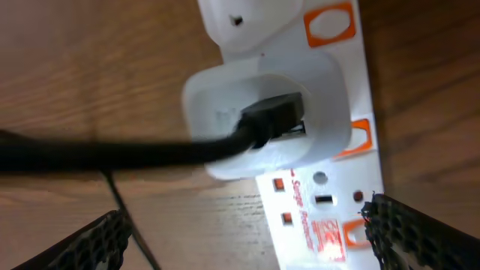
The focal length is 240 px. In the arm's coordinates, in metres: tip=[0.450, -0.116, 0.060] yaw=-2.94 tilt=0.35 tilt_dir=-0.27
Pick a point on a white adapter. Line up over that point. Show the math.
White adapter: pixel (229, 86)
Going straight down, the gripper lands at: (263, 174)
Error right in the image ≈ -0.007 m
Error up in the image ≈ 0.051 m
Image right, in the arm's axes = (cos(yaw), sin(yaw)) = (cos(-2.94), sin(-2.94)) = (-0.980, -0.200)
Image up, in the arm's axes = (-sin(yaw), cos(yaw)) = (0.200, -0.980)
Move = error right × image right + error up × image up = -0.007 × (-0.980, -0.200) + 0.051 × (0.200, -0.980) = (0.017, -0.049) m
Goal = tip + move = (0.450, -0.116) + (0.017, -0.049) = (0.467, -0.165) m
Distance to move = √(0.017² + (-0.049)²) = 0.052 m
Lined up before moving (within 0.02 m)? 0.052 ≥ 0.02, so no
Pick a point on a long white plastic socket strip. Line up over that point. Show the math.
Long white plastic socket strip: pixel (310, 193)
Going straight down, the gripper lands at: (263, 174)
Error right in the image ≈ 0.026 m
Error up in the image ≈ -0.006 m
Image right, in the arm's axes = (cos(yaw), sin(yaw)) = (cos(-2.94), sin(-2.94)) = (-0.980, -0.200)
Image up, in the arm's axes = (-sin(yaw), cos(yaw)) = (0.200, -0.980)
Move = error right × image right + error up × image up = 0.026 × (-0.980, -0.200) + (-0.006) × (0.200, -0.980) = (-0.027, 0.001) m
Goal = tip + move = (0.450, -0.116) + (-0.027, 0.001) = (0.423, -0.115) m
Distance to move = √((-0.027)² + 0.001²) = 0.027 m
Lined up before moving (within 0.02 m)? 0.027 ≥ 0.02, so no
